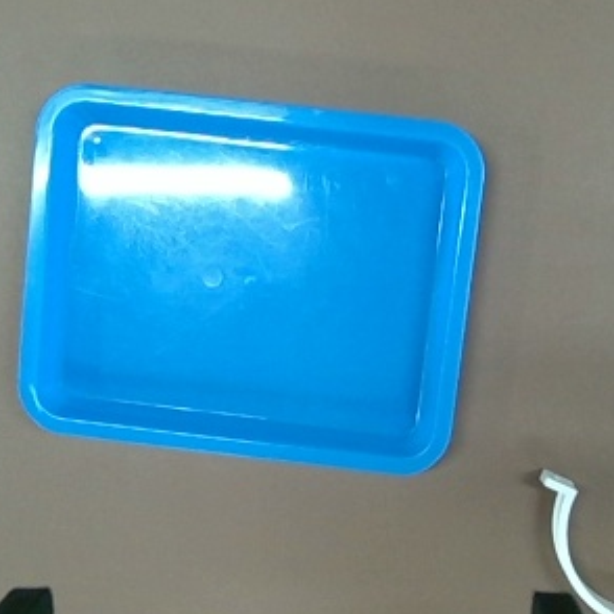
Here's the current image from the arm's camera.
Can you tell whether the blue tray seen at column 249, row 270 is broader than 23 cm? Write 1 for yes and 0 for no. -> 1
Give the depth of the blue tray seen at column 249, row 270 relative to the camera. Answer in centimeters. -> 63.0 cm.
